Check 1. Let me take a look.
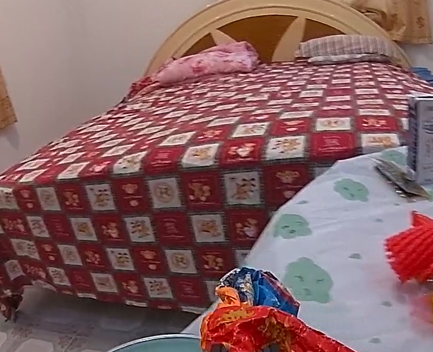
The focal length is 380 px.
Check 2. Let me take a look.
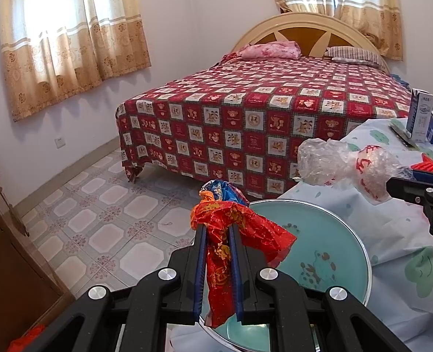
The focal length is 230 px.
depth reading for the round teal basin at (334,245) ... 0.3m
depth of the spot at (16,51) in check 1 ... 2.4m
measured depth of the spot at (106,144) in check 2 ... 2.1m
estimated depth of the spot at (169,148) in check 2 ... 1.2m
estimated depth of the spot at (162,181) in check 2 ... 1.5m
